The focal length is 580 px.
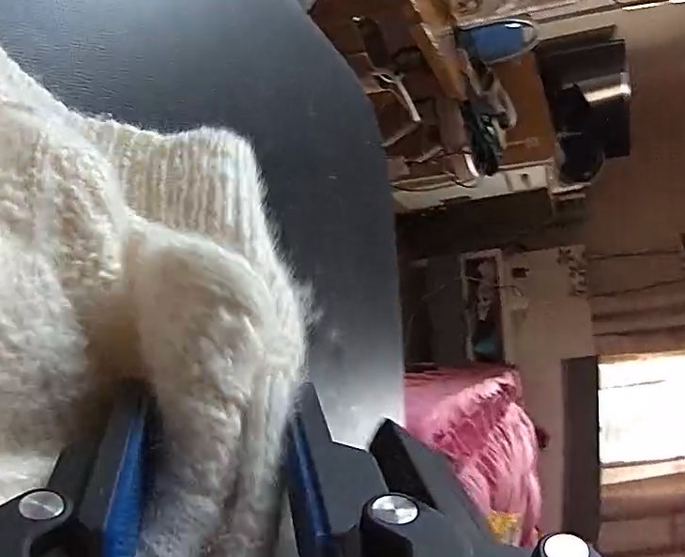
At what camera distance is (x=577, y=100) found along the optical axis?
2.273m

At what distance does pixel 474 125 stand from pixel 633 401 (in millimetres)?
1682

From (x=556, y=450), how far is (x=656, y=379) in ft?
1.923

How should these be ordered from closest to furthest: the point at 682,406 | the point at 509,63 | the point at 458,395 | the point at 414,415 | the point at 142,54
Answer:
the point at 142,54 → the point at 414,415 → the point at 458,395 → the point at 509,63 → the point at 682,406

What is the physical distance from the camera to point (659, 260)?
2.551 meters

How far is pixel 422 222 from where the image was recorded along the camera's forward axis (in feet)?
8.683

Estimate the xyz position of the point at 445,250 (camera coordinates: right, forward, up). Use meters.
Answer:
(0.475, 2.627, 0.123)

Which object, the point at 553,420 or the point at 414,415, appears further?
the point at 553,420

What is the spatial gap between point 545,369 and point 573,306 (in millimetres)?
317

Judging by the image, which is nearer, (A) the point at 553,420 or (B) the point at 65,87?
(B) the point at 65,87

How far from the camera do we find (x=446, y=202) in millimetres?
2422

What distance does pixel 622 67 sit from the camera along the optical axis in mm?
2057

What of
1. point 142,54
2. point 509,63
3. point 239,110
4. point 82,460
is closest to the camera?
point 82,460

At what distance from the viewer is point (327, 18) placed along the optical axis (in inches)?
40.95

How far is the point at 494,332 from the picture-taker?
257.8cm

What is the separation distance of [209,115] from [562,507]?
8.976 ft

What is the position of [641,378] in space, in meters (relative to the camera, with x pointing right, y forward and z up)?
(1.461, 2.493, -0.483)

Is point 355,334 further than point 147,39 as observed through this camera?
Yes

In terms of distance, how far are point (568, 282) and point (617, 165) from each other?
0.629 m

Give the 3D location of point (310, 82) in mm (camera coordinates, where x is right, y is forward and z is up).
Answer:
(-25, 502, 177)

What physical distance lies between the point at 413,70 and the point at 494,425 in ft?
2.999

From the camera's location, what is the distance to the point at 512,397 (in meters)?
2.069

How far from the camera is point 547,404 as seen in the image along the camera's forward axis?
8.485ft
